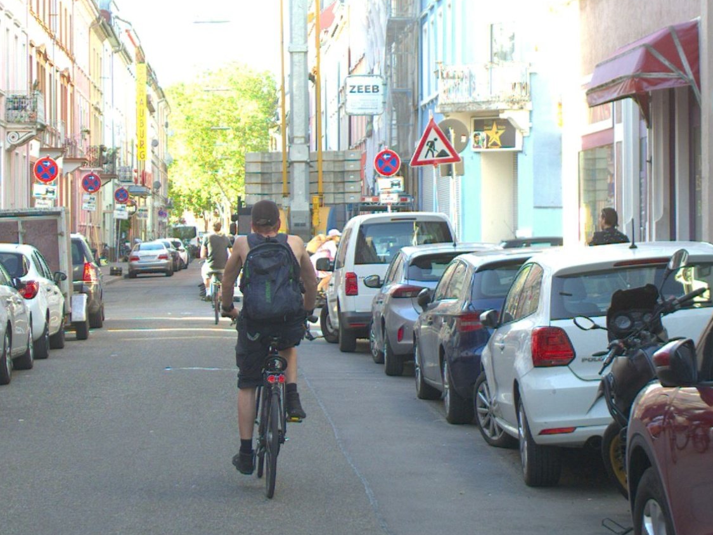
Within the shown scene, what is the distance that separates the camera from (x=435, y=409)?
769 inches

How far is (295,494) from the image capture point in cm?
1276

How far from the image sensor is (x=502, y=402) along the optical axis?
16.3 metres

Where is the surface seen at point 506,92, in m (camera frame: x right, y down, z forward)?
(3.43, -4.00, 50.04)

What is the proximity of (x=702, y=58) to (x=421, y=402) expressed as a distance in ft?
22.5

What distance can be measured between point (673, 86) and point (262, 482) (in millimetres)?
12531

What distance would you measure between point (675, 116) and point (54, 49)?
46.1 meters

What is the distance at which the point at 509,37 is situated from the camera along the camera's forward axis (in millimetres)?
50124

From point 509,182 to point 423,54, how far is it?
11862 millimetres

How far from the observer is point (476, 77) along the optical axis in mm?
49788

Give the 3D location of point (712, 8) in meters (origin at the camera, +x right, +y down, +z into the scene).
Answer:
(4.23, -3.05, 26.02)

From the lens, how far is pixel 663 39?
1144 inches

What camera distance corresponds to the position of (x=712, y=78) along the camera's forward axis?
2522 cm

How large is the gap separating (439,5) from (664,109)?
33632 mm

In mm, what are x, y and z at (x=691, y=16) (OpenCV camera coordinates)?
(4154, -3094, 27173)

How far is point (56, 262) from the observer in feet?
91.5

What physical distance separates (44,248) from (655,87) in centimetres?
811

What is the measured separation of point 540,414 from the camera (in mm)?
13874
